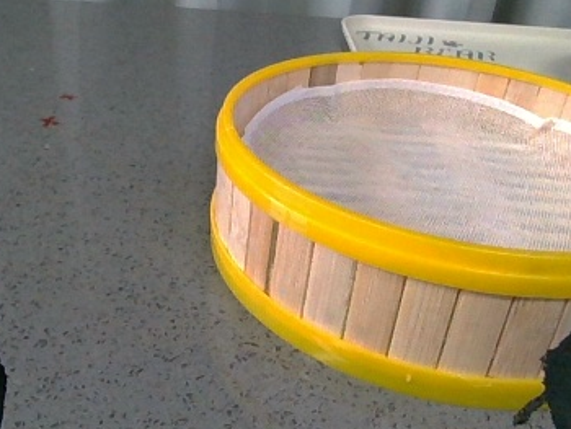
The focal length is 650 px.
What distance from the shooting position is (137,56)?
585 millimetres

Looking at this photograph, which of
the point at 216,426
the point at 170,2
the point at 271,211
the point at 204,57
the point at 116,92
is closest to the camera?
the point at 216,426

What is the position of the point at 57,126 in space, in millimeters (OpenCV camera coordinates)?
(-155, -60, 432)

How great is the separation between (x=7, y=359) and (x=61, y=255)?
0.239 ft

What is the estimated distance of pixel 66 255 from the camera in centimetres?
30.3

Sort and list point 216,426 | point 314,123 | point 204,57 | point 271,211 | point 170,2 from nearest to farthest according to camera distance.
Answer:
point 216,426, point 271,211, point 314,123, point 204,57, point 170,2

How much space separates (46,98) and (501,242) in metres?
0.340

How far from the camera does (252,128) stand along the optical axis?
34.1 cm

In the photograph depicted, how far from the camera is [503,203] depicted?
13.23 inches

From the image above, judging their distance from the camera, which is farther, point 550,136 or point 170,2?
point 170,2

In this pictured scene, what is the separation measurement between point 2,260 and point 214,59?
348 millimetres

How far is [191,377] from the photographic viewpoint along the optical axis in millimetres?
243

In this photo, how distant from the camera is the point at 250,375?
24.8 centimetres

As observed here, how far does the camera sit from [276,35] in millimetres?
686

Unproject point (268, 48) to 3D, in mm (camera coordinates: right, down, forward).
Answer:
(-18, -162, 643)

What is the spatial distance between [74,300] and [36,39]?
0.418 meters

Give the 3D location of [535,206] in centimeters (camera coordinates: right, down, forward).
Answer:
(12.2, -0.4, 33.6)

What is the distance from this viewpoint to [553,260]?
22.3cm

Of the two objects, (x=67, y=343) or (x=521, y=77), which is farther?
(x=521, y=77)

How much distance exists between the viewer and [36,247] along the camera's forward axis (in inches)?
12.09

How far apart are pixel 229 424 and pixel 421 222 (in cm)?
13.6

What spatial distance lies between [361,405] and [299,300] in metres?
0.045
